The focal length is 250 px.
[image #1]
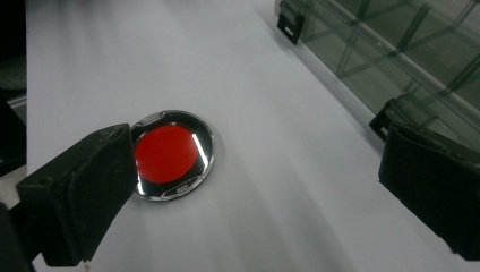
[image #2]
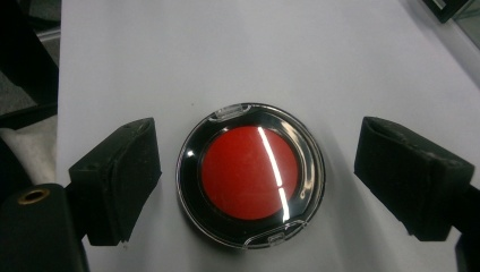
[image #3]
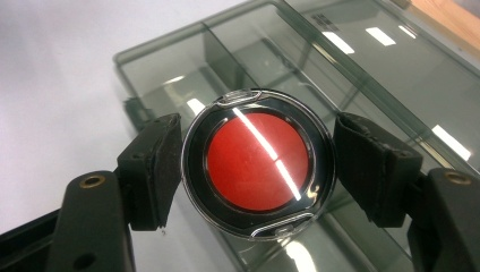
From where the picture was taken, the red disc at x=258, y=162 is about 86 millimetres away.
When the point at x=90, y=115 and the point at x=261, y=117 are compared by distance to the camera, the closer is the point at x=261, y=117.
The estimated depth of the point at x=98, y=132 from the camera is 174 millimetres.
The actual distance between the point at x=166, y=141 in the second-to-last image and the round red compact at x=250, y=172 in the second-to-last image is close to 44 millimetres.
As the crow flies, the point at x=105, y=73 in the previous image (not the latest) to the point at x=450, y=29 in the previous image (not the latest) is 195 millimetres.
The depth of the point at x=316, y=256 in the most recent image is 142 millimetres.
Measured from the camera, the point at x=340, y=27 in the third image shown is 234 millimetres away.
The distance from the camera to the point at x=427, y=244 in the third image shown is 61 millimetres.
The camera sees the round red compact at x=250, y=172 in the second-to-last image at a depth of 103 millimetres.
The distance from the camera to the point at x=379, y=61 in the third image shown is 217 millimetres.
